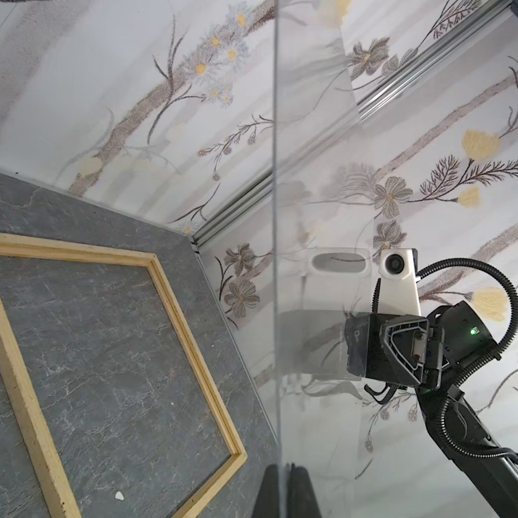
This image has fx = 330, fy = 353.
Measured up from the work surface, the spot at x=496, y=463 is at 40.6cm.
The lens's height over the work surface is 41.0cm.
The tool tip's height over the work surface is 35.9cm.
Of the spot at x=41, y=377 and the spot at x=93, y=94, the spot at x=93, y=94 is higher.
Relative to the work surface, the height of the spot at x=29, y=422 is 1.6cm.
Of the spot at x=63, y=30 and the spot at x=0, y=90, the spot at x=63, y=30 is higher.
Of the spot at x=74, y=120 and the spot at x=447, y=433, the spot at x=74, y=120 is lower.
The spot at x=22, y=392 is 1.9cm above the work surface.
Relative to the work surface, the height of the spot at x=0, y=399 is 0.0cm.
